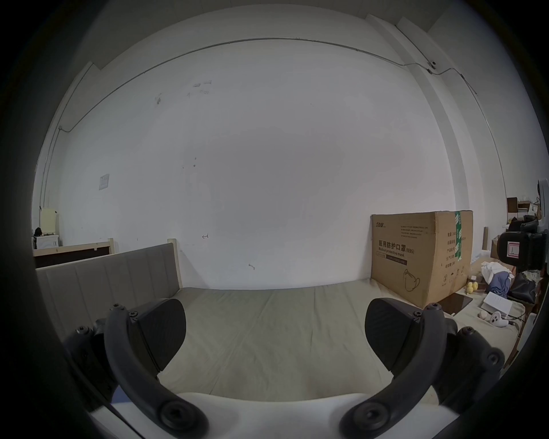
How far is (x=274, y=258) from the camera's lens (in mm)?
1112

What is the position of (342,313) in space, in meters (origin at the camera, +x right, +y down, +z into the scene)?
(0.336, 0.468, 0.675)

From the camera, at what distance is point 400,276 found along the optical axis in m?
0.754

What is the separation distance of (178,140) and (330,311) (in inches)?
64.39

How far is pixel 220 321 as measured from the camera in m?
0.664

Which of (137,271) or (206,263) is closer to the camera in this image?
(137,271)

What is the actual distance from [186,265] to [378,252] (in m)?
1.453

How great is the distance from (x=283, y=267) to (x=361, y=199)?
2.547ft

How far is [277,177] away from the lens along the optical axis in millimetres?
1117

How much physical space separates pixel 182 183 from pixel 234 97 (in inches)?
33.87

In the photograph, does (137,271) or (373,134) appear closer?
(137,271)

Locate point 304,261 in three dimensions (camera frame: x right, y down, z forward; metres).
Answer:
(0.213, 0.291, 1.113)

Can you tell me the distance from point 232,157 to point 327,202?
767 mm

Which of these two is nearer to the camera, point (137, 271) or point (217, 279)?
point (137, 271)

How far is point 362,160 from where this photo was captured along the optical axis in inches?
43.94

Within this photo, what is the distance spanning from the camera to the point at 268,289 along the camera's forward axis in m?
1.075

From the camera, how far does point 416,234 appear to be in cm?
63.8

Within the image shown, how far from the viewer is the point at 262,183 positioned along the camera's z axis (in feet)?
3.660

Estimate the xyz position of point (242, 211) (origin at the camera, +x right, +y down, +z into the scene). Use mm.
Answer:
(-229, -61, 1113)

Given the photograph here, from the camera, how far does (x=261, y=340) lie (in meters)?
0.535

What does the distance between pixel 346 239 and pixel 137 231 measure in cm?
174.6
